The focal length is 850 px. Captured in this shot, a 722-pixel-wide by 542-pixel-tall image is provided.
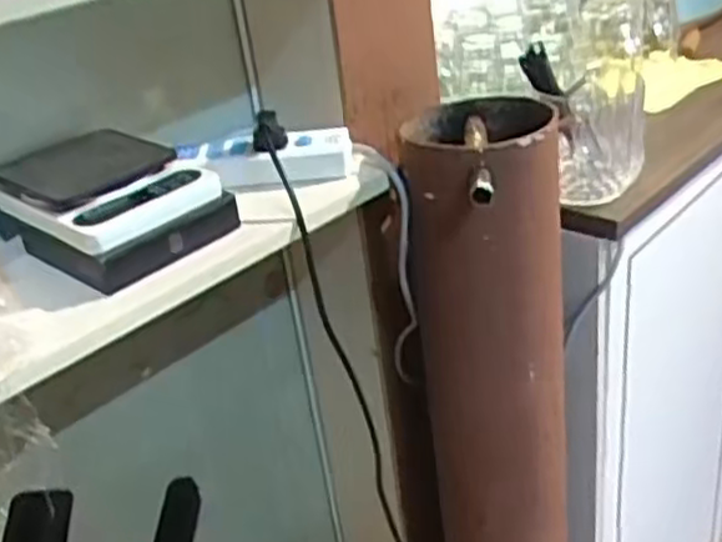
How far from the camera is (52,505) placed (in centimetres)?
55.9

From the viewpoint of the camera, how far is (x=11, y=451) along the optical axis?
0.639 m

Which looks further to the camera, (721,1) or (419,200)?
(721,1)

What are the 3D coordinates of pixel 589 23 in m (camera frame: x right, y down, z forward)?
(0.323, -0.350, 1.205)

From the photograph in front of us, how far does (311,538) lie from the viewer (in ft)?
4.616

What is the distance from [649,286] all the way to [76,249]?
75.4 centimetres

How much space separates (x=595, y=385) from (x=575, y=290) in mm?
178

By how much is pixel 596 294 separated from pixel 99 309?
534 millimetres

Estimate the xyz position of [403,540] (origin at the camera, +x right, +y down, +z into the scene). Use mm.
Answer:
(53, 335, 1066)

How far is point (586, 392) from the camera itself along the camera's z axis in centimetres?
105.1

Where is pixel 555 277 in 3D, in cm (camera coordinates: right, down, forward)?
(19.8, 0.7, 86.7)

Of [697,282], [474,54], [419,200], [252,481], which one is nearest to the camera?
[419,200]

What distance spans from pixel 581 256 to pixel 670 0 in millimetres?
575

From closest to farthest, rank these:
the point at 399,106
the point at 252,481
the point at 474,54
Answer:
the point at 399,106 < the point at 474,54 < the point at 252,481

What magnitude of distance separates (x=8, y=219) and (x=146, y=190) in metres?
0.154

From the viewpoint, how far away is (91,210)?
71.3cm

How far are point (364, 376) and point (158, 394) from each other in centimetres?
42.1

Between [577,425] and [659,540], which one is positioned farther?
[659,540]

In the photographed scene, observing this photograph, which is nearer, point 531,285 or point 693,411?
point 531,285

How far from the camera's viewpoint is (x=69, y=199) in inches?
28.35

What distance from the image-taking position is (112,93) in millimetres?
1028

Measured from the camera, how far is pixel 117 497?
1414 mm

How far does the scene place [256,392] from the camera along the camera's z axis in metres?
1.282
